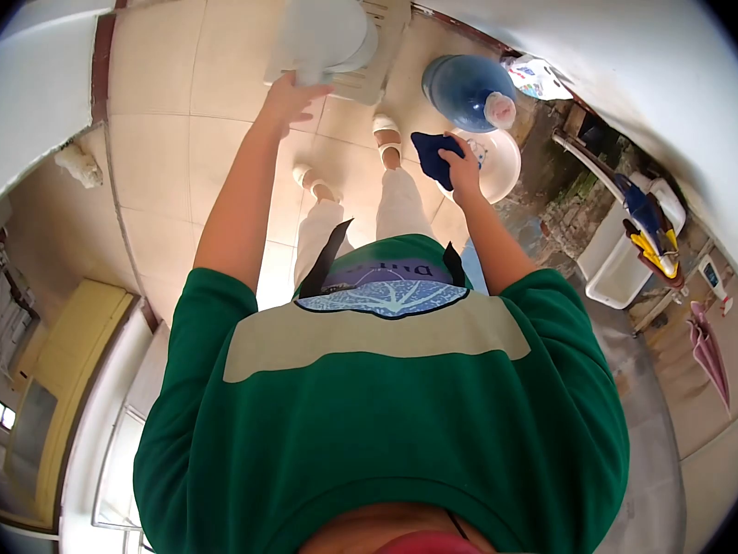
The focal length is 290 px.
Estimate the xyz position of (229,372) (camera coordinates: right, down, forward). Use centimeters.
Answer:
(-11.0, 7.6, 19.7)

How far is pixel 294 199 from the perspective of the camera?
4.078 feet

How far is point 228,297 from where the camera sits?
9.95 inches

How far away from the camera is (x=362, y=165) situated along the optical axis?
42.12 inches

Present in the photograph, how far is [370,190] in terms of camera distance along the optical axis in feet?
3.627

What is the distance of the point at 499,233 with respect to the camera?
386 millimetres

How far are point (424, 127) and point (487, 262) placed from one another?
30.12 inches

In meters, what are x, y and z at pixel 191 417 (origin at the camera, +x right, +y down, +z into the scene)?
(-0.130, 0.104, 0.160)

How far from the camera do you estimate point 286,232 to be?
1287mm

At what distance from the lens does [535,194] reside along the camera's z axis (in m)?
1.101

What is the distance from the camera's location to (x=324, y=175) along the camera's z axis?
113.7cm

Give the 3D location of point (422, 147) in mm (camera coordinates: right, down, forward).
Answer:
(106, -251, 505)

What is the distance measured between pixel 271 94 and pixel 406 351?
34.7 centimetres

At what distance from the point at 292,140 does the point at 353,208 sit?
40.7cm

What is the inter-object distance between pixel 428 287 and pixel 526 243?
4.378ft

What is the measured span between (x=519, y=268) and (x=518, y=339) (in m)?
0.205

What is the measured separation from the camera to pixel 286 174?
118.3cm
